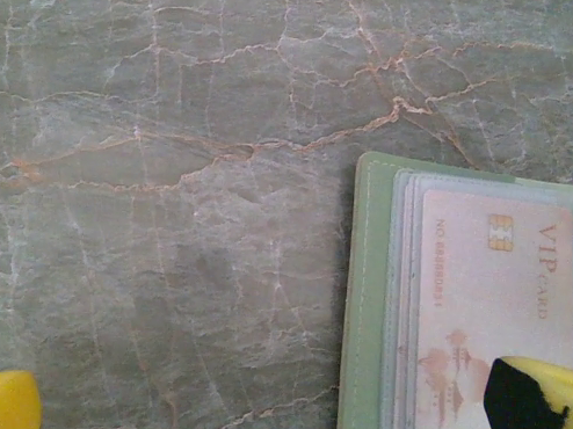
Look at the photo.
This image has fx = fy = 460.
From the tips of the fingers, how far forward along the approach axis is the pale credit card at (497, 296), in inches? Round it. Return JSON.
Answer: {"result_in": 2}
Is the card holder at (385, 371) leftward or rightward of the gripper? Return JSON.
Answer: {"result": "right"}
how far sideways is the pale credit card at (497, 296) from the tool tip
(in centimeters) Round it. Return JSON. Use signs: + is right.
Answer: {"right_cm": 7}
